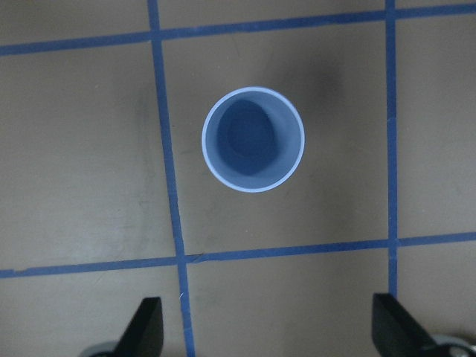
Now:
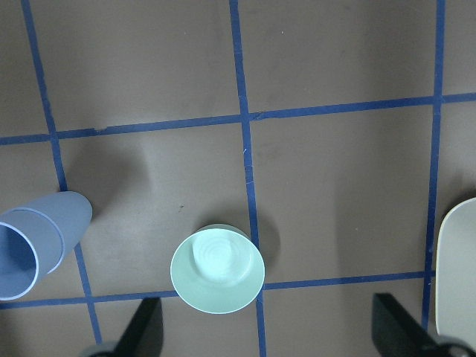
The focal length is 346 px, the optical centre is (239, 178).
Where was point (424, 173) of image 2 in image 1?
hidden
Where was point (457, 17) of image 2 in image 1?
[410, 159]
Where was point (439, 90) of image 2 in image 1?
[394, 233]
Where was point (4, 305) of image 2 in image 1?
out of view
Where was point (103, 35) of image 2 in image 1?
[20, 172]
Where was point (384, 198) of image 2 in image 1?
[339, 345]
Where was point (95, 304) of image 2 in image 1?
out of view
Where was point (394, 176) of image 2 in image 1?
[349, 322]
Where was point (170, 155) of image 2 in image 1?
[97, 299]
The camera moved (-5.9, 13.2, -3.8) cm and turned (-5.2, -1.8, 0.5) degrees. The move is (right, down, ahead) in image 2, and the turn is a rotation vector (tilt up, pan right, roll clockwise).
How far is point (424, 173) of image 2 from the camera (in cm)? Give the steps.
Same point in image 1: hidden, so can't triangulate
Depth ≈ 44.6 cm
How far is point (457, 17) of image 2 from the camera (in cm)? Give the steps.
Same point in image 1: (410, 159)
Lens distortion: small
Corrected for the turn = (410, 159) rotated by (5.2, 1.8, -0.5) degrees = (425, 125)
Shift in y = 125 − 17 = 108 px
Pixels from centre = 125 − 178 = -53 px
Depth = (focal length × move down − pixels from centre × move ahead) ÷ shift = (346 × 13.2 − (-53) × (-3.8)) ÷ 108 = (4567.2 − 201.4) ÷ 108 = 4365.8 ÷ 108 = 40.4 cm
